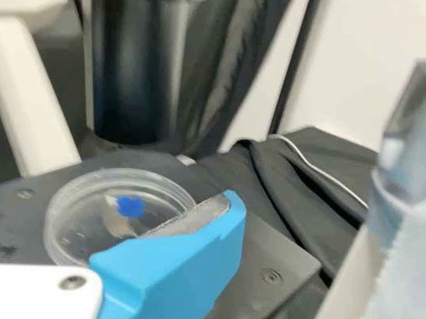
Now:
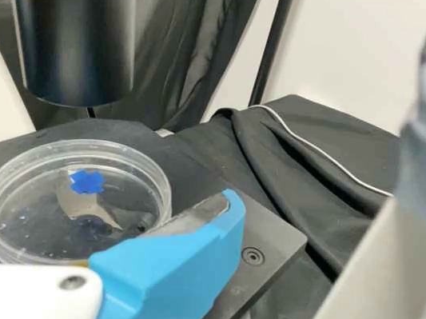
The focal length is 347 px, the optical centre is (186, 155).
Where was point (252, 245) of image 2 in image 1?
[271, 267]
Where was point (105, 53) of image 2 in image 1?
[156, 107]
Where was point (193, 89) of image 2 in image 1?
[213, 118]
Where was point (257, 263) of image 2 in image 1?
[275, 283]
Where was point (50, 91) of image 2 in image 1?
[112, 135]
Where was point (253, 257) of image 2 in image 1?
[272, 278]
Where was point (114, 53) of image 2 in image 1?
[163, 106]
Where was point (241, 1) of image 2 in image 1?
[260, 36]
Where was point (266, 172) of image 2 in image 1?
[283, 201]
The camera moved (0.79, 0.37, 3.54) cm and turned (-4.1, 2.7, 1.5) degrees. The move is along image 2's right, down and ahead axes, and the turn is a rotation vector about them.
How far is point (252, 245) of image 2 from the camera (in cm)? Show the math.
Match in image 1: (271, 267)
Lens distortion: small
Without the rotation = (271, 267) rotated by (4.1, -2.7, -1.5) degrees = (255, 237)
Disparity in y = 237 - 245 = -8 px, too small to triangulate
Depth by eye ~ 19.8 cm
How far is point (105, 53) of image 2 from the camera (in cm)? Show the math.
Match in image 1: (156, 107)
Lens distortion: small
Without the rotation = (156, 107) rotated by (4.1, -2.7, -1.5) degrees = (137, 82)
Disparity in x = 137 - 105 = 32 px
Pixels from centre = 137 - 186 = -49 px
Depth = (focal length * move right - pixels from centre * move ahead) / disparity = (347 * 0.79 - (-49) * 3.54) / 32 = (274.13 - (-173.46)) / 32 = 447.59 / 32 = 14.0 cm
